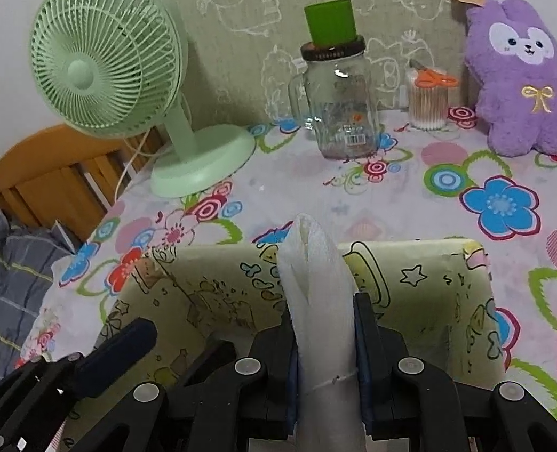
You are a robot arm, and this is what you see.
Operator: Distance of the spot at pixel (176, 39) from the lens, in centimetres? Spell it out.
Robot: Twenty-eight centimetres.
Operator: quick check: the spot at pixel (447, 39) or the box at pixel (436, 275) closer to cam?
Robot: The box at pixel (436, 275).
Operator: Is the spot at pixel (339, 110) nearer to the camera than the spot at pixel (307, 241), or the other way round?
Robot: The spot at pixel (307, 241).
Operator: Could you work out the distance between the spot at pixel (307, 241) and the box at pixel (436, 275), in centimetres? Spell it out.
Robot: Nine centimetres.
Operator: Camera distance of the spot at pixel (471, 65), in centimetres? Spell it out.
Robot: Thirty-two centimetres.
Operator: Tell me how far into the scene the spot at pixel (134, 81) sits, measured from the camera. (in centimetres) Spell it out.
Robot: Twenty-nine centimetres.
